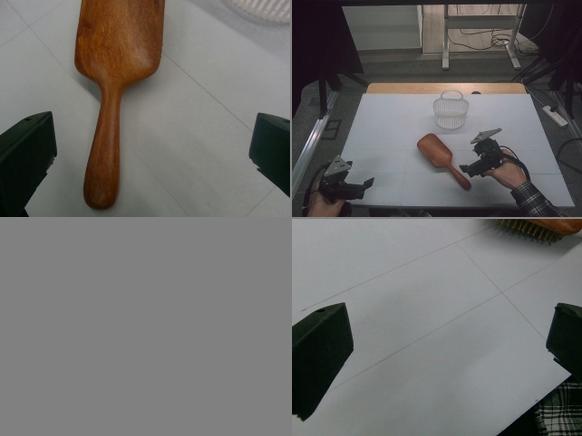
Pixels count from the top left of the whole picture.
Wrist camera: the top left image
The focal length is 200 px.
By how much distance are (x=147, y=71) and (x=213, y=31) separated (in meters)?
0.102

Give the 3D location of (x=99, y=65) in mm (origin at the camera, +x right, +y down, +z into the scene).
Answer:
(-41, -38, 172)

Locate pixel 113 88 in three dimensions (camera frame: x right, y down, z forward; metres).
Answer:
(-0.028, -0.018, 0.171)

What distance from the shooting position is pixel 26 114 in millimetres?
202

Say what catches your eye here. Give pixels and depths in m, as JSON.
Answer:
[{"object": "handle", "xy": [104, 149], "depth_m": 0.162}]

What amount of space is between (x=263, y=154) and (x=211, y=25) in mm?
177

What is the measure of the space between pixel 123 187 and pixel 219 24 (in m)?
0.200

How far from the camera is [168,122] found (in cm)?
19.0

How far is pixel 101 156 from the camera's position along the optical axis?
0.161 metres

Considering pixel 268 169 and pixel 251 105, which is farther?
pixel 251 105

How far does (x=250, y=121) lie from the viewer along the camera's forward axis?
18.6 cm

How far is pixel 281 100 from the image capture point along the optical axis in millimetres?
191

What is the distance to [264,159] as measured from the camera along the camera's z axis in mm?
88

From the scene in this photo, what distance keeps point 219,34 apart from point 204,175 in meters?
0.150

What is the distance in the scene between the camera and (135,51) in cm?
17.1

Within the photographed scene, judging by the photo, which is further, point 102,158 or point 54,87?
point 54,87

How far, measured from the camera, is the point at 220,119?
0.618 feet

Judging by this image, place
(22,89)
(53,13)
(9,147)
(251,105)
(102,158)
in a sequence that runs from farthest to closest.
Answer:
1. (53,13)
2. (22,89)
3. (251,105)
4. (102,158)
5. (9,147)
